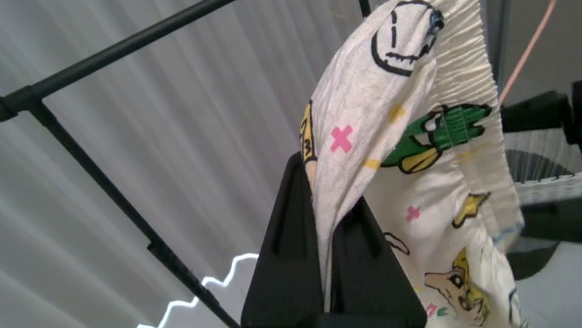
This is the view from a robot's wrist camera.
- How far is the surface at [256, 112] from where the picture was taken?
- 1.35 m.
- Tell me which of the surface at [507, 21] and the surface at [152, 100] sits nearer to the lens.
- The surface at [152, 100].
- How far from the surface at [132, 303] is the surface at [152, 100]?
- 0.91 m.
- Along the viewing direction, how far away is the surface at [497, 40]?
- 1.67 m.
- Please determine whether the surface at [77, 107] is closer to the camera than the surface at [534, 87]. Answer yes or no.
- Yes.
- camera to the surface at [132, 303] distance pls
- 1.38 m.
